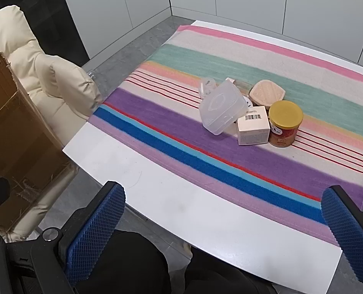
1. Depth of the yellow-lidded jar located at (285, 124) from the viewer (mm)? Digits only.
341
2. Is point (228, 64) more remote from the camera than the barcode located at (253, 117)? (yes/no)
yes
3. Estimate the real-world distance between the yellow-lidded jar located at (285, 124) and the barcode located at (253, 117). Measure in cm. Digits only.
5.8
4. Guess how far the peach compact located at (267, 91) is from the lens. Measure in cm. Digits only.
42.0
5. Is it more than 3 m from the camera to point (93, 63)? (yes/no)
no
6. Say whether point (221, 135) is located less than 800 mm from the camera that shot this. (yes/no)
yes
